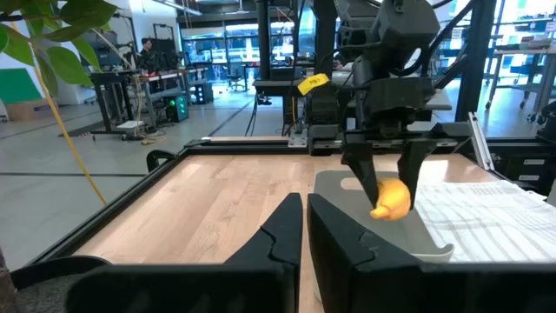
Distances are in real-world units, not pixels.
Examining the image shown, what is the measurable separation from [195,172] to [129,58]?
4282mm

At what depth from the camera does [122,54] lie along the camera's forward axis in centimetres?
394.2

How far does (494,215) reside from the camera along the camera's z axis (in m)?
0.41

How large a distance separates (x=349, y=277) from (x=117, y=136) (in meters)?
5.06

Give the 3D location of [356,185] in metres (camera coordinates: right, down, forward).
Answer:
(0.122, 0.042, 0.450)

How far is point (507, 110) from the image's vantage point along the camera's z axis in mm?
3995

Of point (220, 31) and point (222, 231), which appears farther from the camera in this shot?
point (220, 31)

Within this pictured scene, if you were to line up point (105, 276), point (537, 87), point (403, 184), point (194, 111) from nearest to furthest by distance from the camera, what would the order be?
1. point (105, 276)
2. point (403, 184)
3. point (537, 87)
4. point (194, 111)

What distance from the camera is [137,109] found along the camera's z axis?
4.31m

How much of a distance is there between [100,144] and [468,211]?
4563 mm

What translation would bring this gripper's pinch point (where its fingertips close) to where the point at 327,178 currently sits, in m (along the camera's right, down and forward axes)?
(0.064, 0.011, 0.335)

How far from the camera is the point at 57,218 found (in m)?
2.15

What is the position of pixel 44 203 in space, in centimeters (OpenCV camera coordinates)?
(-201.9, 38.2, 238.5)

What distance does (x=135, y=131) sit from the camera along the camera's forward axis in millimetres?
4130

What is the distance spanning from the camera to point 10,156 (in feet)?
11.92

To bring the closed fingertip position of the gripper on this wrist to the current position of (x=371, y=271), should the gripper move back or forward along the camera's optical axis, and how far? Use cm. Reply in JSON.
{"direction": "back", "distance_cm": 5.6}

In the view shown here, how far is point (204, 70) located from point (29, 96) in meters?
3.29

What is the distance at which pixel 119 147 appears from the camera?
149.89 inches

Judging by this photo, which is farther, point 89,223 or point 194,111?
point 194,111

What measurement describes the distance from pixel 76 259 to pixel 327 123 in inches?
23.21

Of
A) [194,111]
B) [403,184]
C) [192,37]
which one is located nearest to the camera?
[403,184]

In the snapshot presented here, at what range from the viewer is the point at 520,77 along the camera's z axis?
4.08 metres

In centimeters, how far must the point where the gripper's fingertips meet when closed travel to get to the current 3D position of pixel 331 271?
3.6

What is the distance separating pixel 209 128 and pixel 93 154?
4.993ft

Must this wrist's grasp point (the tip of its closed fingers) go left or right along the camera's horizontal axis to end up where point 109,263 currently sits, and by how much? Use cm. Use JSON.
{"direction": "left", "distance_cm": 15.1}

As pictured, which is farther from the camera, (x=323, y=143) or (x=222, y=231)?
(x=222, y=231)

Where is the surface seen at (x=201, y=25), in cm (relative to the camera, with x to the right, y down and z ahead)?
(-134.9, -230.3, 482.1)
